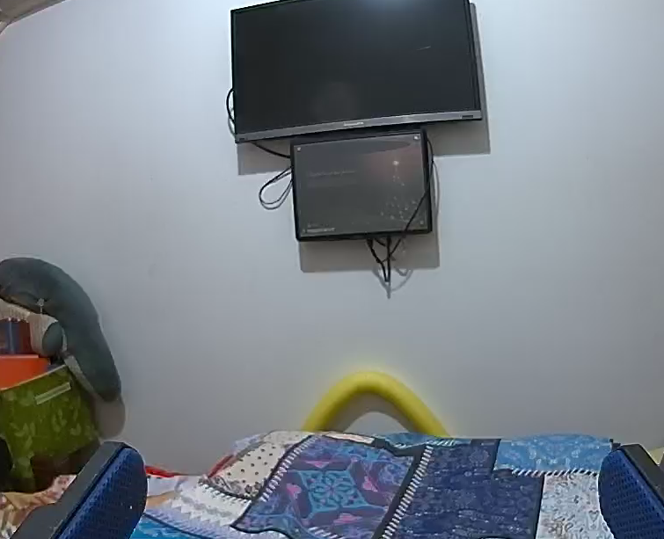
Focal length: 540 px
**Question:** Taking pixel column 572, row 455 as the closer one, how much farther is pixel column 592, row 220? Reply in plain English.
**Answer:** The gap is 69 centimetres.

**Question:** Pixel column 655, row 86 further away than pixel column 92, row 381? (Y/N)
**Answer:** N

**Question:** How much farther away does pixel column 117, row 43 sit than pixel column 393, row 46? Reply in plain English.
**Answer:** by 26 centimetres

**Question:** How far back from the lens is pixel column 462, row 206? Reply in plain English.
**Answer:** Maybe 152 centimetres.

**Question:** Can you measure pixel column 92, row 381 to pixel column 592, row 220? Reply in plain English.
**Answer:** Estimated: 166 centimetres.

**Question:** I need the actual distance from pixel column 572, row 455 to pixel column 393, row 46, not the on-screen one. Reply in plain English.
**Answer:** 118 centimetres or so.

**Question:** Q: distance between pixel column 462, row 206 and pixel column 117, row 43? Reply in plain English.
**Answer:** Around 132 centimetres, point to point.

